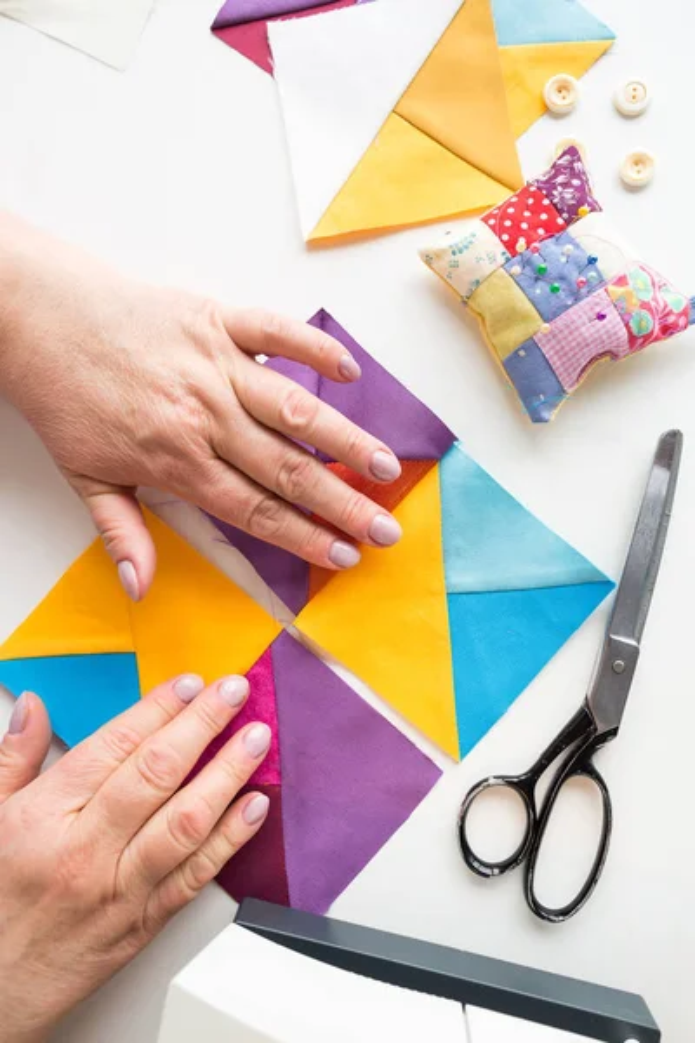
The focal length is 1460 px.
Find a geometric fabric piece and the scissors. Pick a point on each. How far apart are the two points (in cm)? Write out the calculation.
Geometric fabric piece: at (452, 611), depth ≈ 63.2 cm
Scissors: at (595, 703), depth ≈ 61.3 cm
Difference in the image plane ≈ 6.9 cm
Depth difference = 63.2 - 61.3 = 1.9 cm
Straight-line distance = √(difference in the image plane² + depth difference²) = √(6.9² + 1.9²) = 7.2 cm
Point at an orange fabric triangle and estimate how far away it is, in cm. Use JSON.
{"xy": [195, 617], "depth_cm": 63.7}
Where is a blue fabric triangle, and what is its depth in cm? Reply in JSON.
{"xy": [508, 645], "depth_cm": 63.2}
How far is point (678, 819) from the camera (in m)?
0.63
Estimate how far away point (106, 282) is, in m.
0.62
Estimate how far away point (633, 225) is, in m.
0.64
